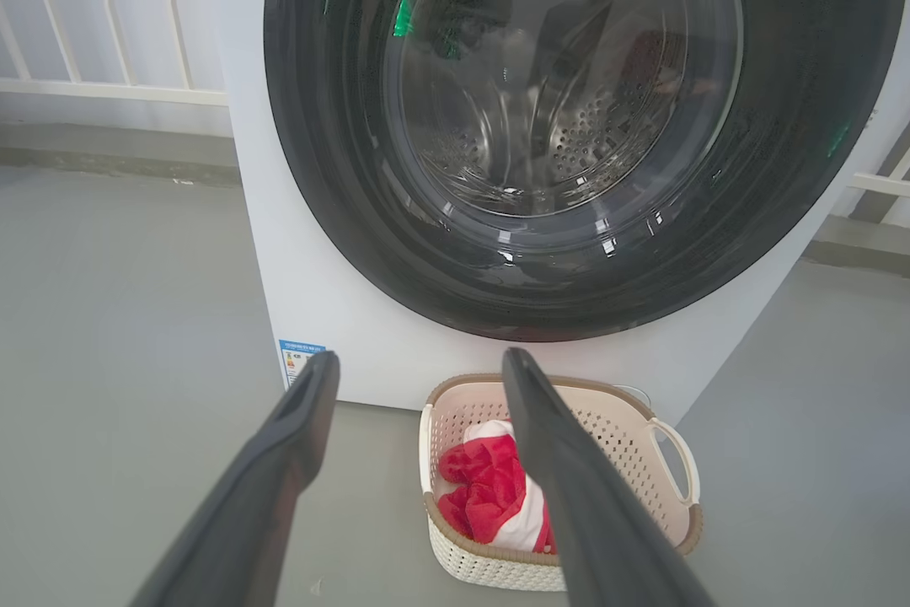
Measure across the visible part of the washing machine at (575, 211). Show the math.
Actual size ~ 58.9 cm
Edges: (248, 211), (827, 211)
Size in pixels = 827 - 248 = 579 px
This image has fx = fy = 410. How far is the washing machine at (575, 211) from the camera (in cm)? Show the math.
Distance = focal length * actual size / size in pixels = 410 * 58.9 / 579 = 41.7 cm
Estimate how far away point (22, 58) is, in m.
1.126
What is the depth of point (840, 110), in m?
0.292
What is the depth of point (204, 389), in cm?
64.5
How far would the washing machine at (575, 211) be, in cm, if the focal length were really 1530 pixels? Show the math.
Distance = focal length * actual size / size in pixels = 1530 * 58.9 / 579 = 155.6 cm
